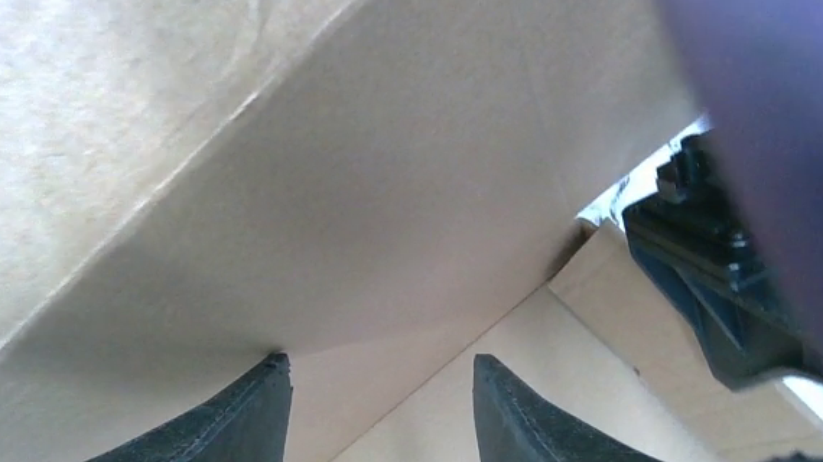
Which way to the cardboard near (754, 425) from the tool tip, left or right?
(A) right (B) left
(A)
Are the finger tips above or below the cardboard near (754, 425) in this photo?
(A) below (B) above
(B)
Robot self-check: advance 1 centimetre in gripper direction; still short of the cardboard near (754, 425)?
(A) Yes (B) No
(A)
